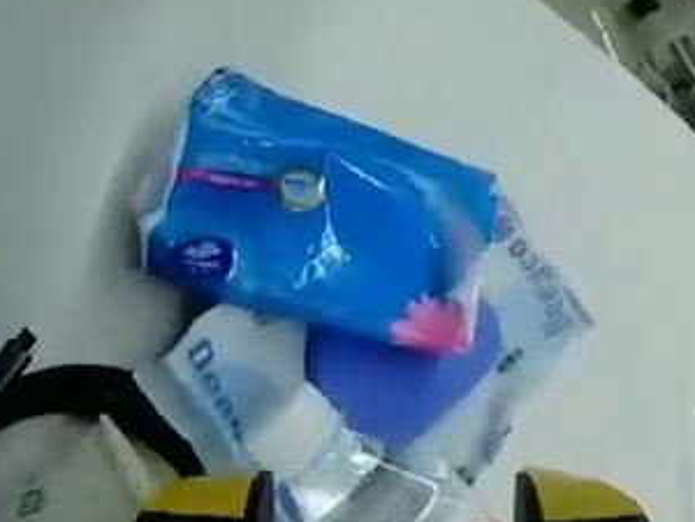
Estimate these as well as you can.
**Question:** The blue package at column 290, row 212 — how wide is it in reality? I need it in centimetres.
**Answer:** 7.5

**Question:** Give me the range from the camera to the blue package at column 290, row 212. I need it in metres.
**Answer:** 0.169

